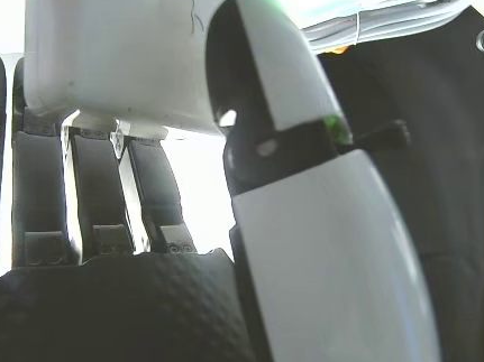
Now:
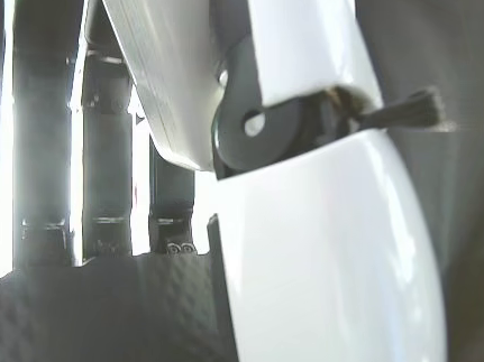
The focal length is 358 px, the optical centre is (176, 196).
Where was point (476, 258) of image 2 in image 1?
out of view
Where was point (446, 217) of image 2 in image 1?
[475, 238]
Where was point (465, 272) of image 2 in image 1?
out of view
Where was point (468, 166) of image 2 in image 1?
out of view
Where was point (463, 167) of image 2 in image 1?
out of view
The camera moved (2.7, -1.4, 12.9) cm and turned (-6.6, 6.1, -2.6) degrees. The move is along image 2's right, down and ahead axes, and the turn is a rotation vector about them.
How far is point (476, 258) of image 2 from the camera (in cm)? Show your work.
In image 1: out of view, so can't triangulate
Estimated depth ≈ 69.8 cm
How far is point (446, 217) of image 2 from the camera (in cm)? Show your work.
In image 1: (475, 238)
Lens distortion: too large to triangulate
Estimated depth ≈ 69.6 cm
